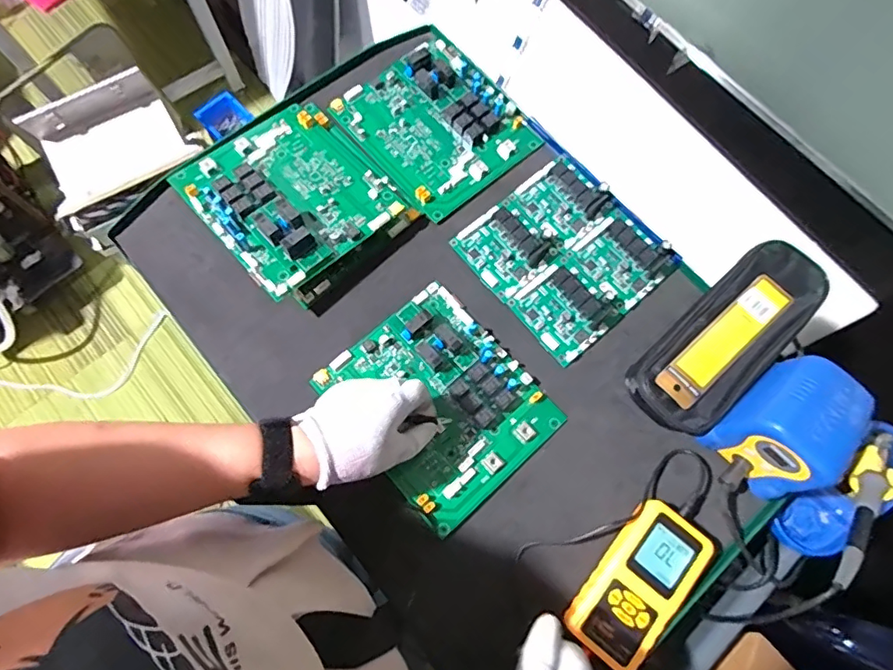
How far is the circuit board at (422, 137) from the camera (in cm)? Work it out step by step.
Edges: (385, 68), (490, 184)
Physical size ≈ 18.8 cm
Size in the image = √((490 − 385)² + (184 − 68)²) = 156 px
Focal length ≈ 520 px
Depth = focal length × physical size ÷ size in the image = 520 × 18.8 ÷ 156 = 62.7 cm
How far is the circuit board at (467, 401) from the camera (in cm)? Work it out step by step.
Edges: (376, 327), (504, 482)
Physical size ≈ 20.0 cm
Size in the image = √((504 − 376)² + (482 − 327)²) = 201 px
Depth = focal length × physical size ÷ size in the image = 520 × 20.0 ÷ 201 = 51.7 cm
